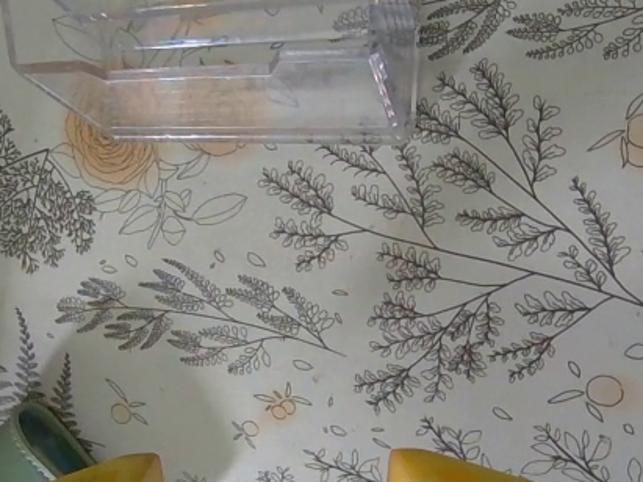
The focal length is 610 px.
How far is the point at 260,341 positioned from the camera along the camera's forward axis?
20.0 cm

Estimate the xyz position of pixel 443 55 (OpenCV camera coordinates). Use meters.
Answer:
(0.034, -0.052, 0.174)

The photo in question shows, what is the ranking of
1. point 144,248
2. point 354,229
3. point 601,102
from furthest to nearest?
1. point 144,248
2. point 354,229
3. point 601,102

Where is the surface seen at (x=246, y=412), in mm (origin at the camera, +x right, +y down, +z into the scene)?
(-26, 58, 205)

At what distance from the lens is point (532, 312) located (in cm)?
17.5

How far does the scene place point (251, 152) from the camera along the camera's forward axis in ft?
0.634

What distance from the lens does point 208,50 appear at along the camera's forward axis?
19.4 cm

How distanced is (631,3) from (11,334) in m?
0.233

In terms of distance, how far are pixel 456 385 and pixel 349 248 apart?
0.051 meters

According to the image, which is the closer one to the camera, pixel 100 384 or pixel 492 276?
pixel 492 276

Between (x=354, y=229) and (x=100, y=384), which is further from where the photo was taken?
(x=100, y=384)

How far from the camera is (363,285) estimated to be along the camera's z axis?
18.8 cm

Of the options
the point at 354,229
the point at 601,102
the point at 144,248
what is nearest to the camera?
the point at 601,102

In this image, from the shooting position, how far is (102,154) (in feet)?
0.687

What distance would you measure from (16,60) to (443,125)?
0.155 m

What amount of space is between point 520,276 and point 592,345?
0.026 metres

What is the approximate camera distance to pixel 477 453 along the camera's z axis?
0.184 meters

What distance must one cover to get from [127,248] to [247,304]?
0.049 meters

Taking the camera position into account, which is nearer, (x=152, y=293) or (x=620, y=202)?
(x=620, y=202)

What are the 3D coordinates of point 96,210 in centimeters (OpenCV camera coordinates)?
(-8.1, -1.1, 21.3)

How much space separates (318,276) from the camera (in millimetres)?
192

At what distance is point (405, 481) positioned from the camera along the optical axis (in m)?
0.082

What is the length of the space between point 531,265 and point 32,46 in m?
0.184
